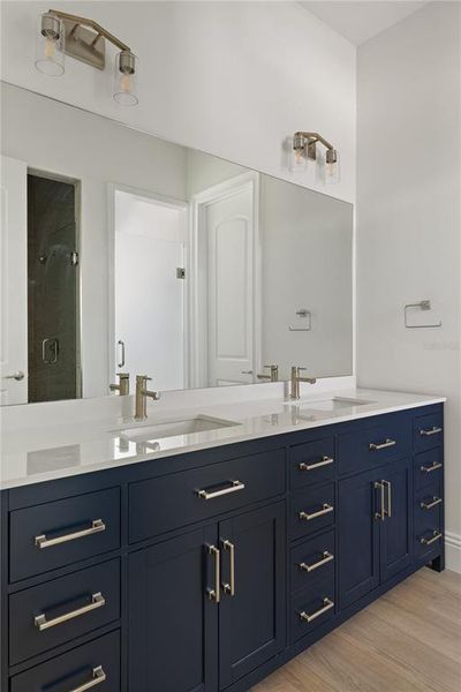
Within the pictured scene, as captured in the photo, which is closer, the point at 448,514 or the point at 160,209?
the point at 160,209

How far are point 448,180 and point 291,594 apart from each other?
83.6 inches

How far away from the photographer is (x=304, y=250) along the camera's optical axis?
2479mm

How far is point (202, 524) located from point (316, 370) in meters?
1.41

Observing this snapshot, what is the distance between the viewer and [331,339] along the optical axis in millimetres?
2598

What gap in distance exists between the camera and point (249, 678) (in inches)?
54.6

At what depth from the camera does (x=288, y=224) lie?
238 cm

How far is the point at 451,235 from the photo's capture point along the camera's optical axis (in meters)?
2.33

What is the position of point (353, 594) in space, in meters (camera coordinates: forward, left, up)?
(1.77, -0.49, -0.98)

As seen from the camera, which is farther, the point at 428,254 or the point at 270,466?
the point at 428,254

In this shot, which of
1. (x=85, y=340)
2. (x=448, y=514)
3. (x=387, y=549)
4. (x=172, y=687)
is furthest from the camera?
(x=448, y=514)

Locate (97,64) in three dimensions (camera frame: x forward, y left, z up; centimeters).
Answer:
(160, 48, 101)

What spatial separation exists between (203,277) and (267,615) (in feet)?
4.29

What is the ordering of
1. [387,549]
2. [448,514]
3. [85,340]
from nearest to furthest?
[85,340]
[387,549]
[448,514]

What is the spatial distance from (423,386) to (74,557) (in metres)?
2.02

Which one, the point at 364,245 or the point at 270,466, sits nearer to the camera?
the point at 270,466

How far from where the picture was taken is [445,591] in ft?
6.92

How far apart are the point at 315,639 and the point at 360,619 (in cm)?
38

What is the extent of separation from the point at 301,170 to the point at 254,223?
0.48 m

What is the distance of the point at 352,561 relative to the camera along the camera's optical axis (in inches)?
69.7

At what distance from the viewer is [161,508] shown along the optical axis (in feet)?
3.86

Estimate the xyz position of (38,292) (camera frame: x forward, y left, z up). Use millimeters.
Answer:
(1483, 637, 178)

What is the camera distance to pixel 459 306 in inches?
90.4
